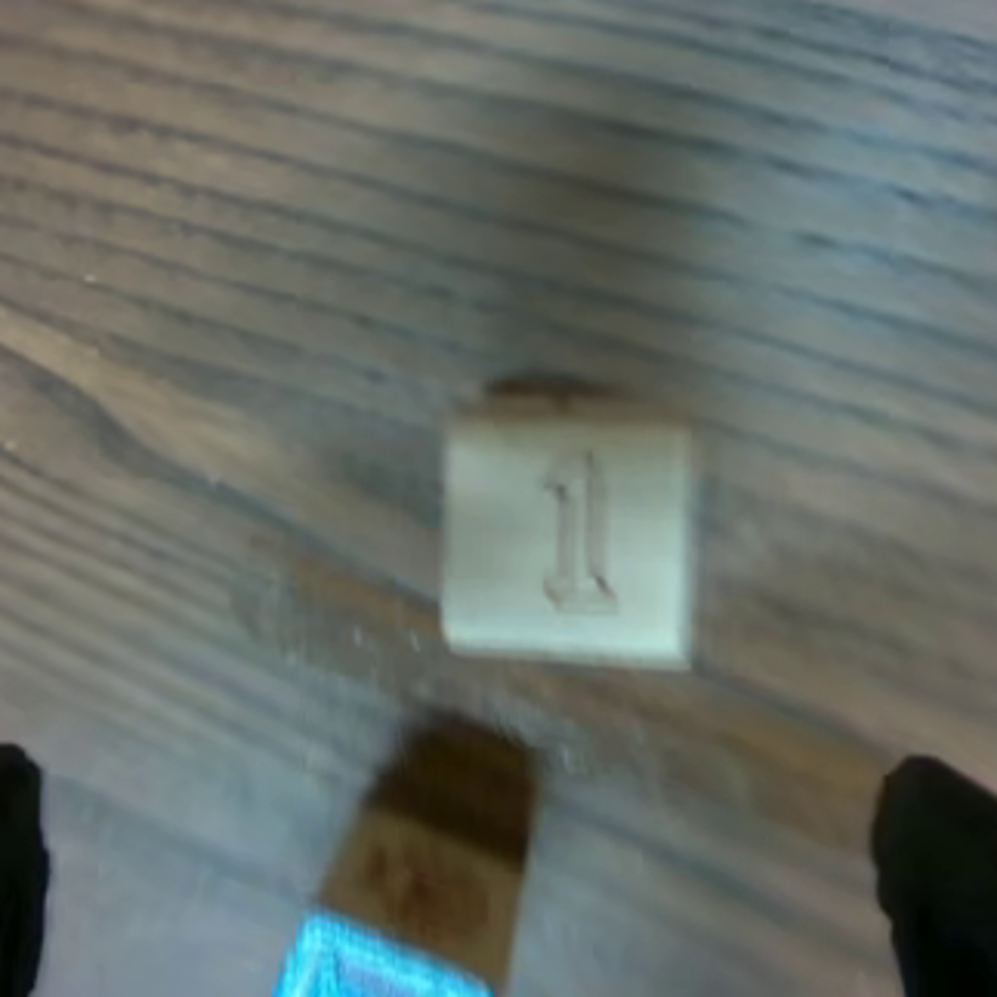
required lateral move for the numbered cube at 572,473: right
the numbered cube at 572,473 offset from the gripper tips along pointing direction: 1.4 inches
